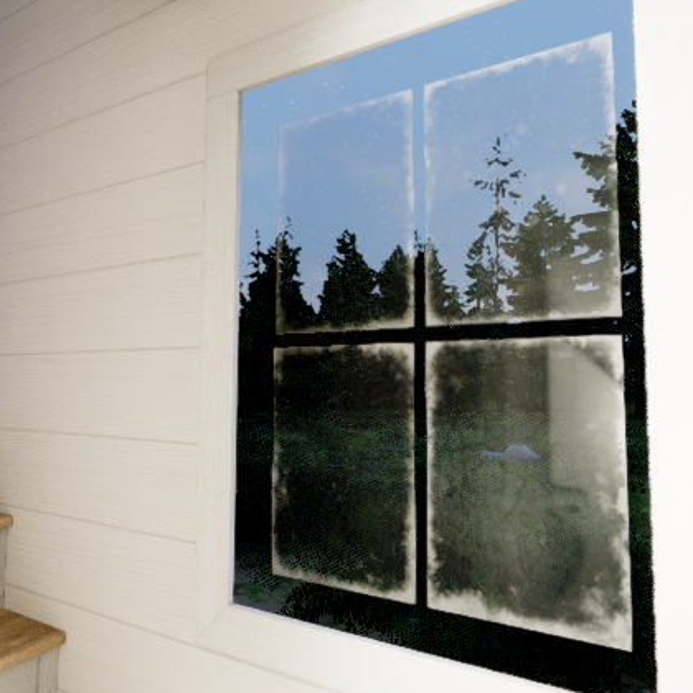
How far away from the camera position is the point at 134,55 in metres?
1.41

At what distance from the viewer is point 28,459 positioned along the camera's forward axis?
5.06ft

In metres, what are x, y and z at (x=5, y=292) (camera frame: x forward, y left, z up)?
(1.66, 1.04, 0.16)

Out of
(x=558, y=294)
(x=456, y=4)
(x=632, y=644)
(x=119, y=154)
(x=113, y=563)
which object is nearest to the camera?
(x=456, y=4)

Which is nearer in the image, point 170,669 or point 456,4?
point 456,4

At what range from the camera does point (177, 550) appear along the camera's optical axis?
122cm

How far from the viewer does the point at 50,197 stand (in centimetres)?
157

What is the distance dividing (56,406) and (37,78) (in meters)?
1.00

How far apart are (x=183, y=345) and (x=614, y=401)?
69632 millimetres

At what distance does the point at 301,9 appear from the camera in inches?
44.7

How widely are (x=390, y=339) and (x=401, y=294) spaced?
5.28 m

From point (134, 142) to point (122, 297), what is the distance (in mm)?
405

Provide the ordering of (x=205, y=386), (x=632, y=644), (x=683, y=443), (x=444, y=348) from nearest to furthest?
(x=683, y=443) → (x=205, y=386) → (x=632, y=644) → (x=444, y=348)

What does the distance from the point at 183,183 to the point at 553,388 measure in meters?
51.2

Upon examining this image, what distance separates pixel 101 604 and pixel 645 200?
1478 millimetres

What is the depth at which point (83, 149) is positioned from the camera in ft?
4.93

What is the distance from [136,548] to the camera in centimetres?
129

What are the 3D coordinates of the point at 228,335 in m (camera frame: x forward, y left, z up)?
(1.16, 0.25, 0.02)

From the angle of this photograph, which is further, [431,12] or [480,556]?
[480,556]

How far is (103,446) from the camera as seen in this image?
138 centimetres

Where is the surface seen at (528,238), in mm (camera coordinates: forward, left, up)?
(52882, -18598, 10990)

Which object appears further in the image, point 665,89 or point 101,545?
point 101,545

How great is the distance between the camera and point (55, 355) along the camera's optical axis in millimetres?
1509
